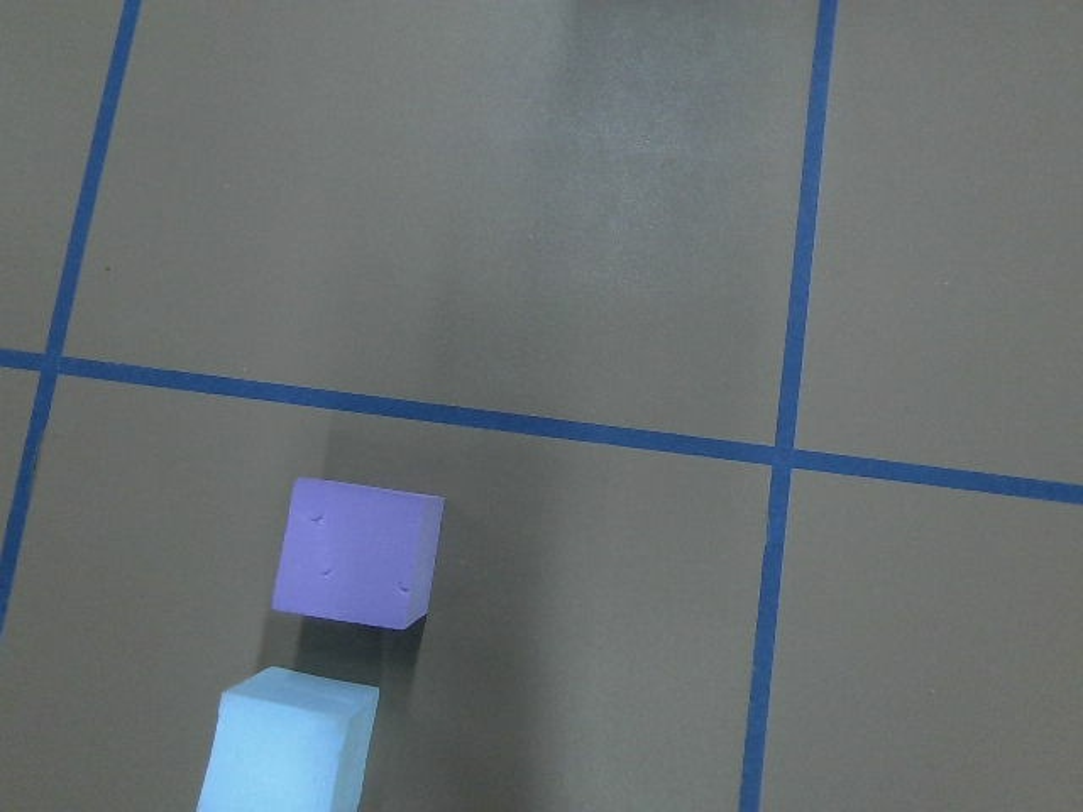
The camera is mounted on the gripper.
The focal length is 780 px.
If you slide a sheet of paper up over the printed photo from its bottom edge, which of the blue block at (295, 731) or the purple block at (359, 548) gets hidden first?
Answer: the blue block
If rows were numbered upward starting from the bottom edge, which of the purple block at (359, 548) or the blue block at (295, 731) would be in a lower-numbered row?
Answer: the blue block
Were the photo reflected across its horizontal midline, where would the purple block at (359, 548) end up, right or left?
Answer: left
